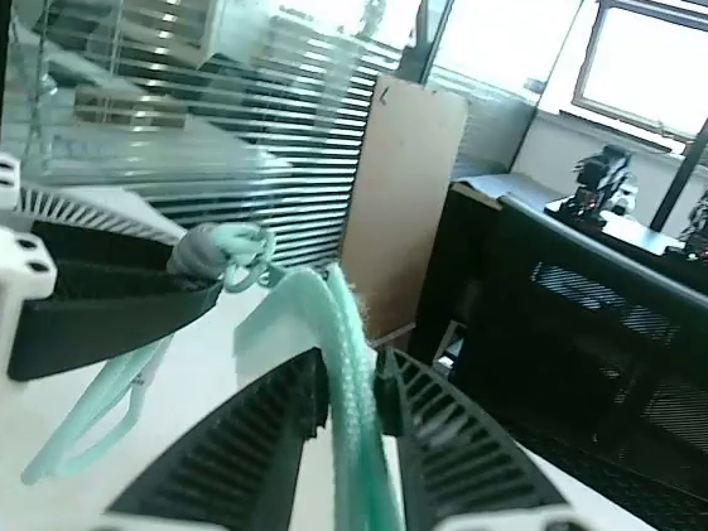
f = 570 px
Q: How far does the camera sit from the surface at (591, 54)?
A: It's about 2378 millimeters away.
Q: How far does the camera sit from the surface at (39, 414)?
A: It's about 429 millimeters away.
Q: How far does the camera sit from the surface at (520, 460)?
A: It's about 94 millimeters away.
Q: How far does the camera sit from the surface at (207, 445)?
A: It's about 96 millimeters away.
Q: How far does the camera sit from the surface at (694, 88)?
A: It's about 2211 millimeters away.
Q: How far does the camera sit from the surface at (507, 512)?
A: It's about 83 millimeters away.
